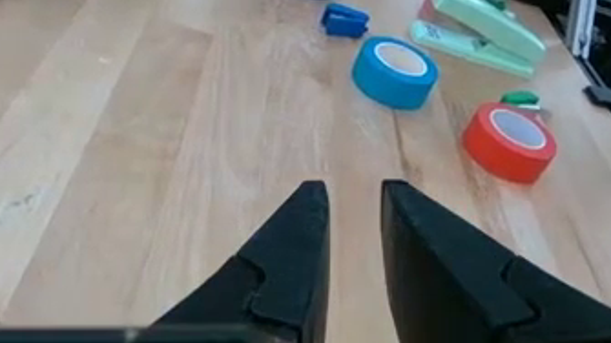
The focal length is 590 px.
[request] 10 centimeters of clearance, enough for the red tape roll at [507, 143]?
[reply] yes
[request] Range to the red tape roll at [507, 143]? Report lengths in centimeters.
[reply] It's about 40.3 centimeters away.
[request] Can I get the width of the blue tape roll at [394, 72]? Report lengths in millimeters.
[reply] Probably around 59 millimeters.
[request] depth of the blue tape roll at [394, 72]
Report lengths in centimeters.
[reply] The blue tape roll at [394, 72] sits about 43.0 centimeters away.
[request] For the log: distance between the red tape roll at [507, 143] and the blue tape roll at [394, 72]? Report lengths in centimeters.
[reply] approx 9.2 centimeters
